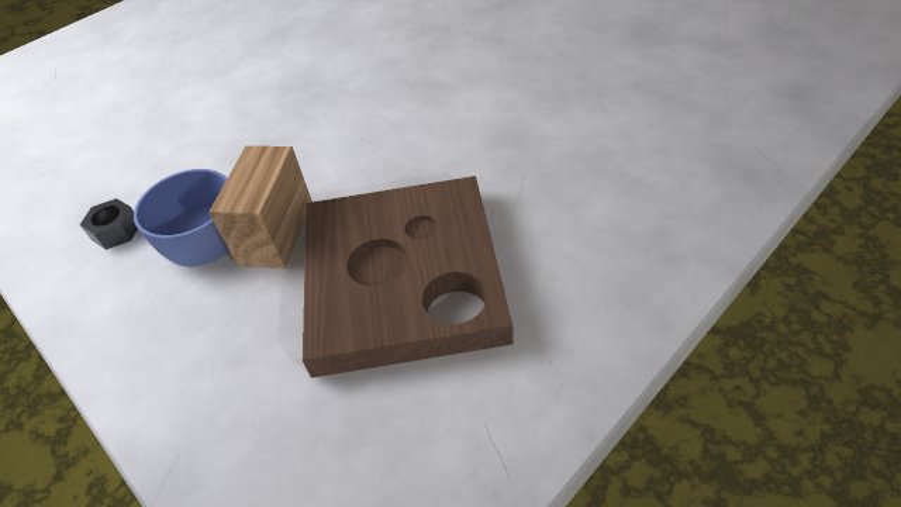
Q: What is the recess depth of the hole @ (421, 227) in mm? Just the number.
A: 4
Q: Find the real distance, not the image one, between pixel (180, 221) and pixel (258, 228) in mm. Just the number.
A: 102
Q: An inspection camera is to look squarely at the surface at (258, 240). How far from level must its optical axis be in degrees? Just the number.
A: 0
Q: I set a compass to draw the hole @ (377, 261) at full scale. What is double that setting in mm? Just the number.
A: 40
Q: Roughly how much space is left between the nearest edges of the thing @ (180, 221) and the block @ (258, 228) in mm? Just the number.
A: 4
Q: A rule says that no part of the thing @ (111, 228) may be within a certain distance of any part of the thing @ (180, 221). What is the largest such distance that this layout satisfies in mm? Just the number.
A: 22
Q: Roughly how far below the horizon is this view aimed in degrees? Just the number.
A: 49
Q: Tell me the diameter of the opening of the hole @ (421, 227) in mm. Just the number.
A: 22
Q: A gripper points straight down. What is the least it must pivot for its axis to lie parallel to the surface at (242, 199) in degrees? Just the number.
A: 90
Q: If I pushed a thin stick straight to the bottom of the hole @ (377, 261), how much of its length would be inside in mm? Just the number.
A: 8
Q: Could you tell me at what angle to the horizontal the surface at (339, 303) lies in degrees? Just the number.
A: 0
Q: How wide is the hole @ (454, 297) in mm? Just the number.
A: 39
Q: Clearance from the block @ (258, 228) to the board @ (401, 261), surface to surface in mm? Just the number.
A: 7
